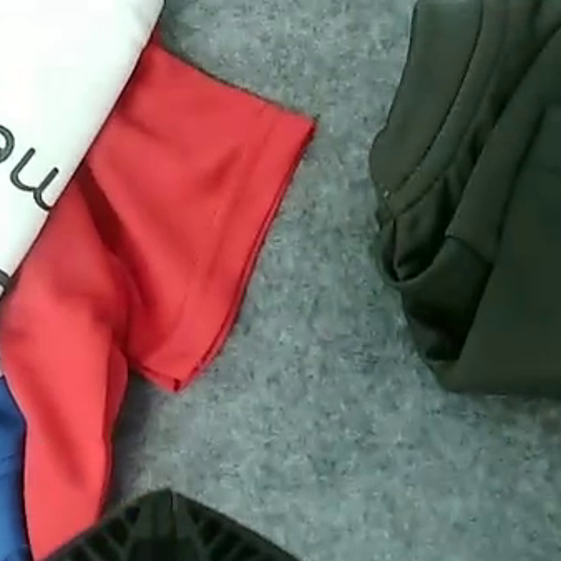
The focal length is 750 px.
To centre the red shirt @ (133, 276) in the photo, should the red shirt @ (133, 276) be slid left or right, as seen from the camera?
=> Right
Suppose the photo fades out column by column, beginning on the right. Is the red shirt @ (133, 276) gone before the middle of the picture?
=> No
